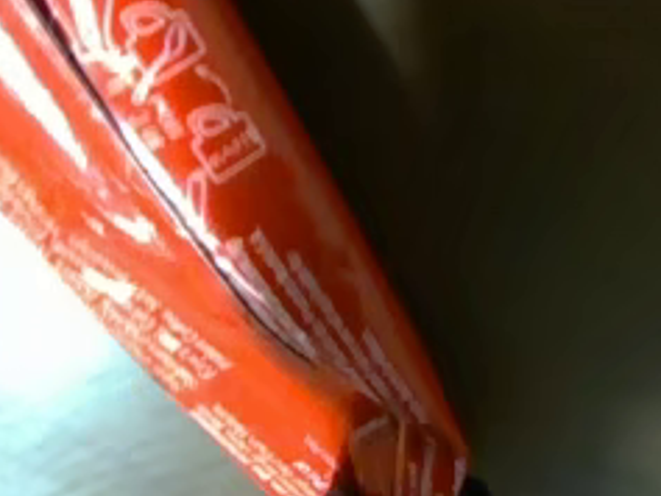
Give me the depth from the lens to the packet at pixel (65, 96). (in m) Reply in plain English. It's roughly 0.068 m from the lens.
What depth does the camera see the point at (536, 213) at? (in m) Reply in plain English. The depth is 0.082 m.
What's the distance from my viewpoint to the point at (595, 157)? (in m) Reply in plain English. Roughly 0.078 m.
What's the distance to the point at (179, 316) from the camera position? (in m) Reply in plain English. Maybe 0.079 m.
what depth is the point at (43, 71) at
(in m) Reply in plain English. Close to 0.067 m.
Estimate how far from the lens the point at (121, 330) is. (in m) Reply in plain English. It's about 0.082 m away.
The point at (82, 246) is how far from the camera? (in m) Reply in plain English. The camera is 0.076 m from the point at (82, 246).
